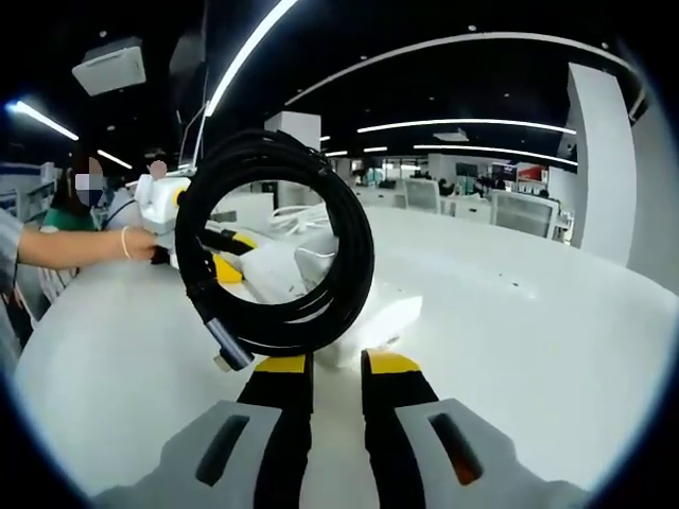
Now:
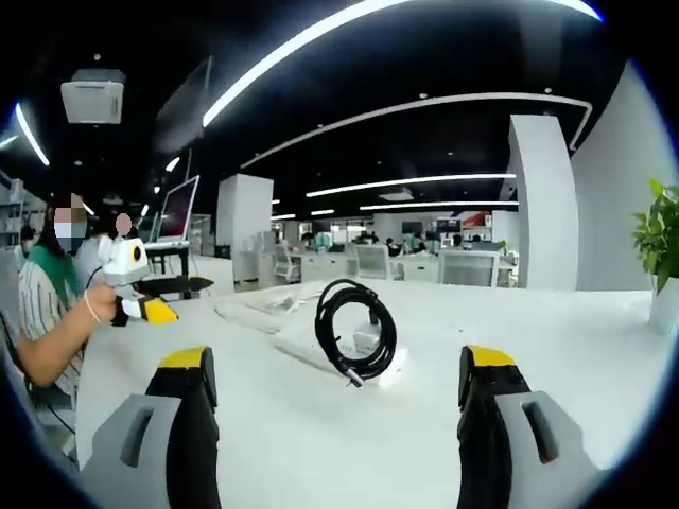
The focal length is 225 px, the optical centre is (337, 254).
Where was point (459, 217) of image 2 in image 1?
[516, 167]
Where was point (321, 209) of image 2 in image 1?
[374, 146]
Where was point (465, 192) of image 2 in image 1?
[522, 141]
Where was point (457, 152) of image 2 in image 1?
[514, 94]
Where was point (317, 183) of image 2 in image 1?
[367, 119]
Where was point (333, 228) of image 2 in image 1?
[386, 166]
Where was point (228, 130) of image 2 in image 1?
[265, 69]
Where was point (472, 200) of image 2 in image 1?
[530, 151]
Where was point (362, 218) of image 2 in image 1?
[416, 158]
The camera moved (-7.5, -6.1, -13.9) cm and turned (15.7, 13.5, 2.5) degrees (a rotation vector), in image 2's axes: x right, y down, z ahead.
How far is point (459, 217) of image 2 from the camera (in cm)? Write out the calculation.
Match in image 1: (516, 167)
Lens distortion: too large to triangulate
Estimated depth ≈ 456.8 cm
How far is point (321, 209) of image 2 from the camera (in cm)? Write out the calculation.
Match in image 1: (374, 146)
Lens distortion: too large to triangulate
Estimated depth ≈ 510.3 cm
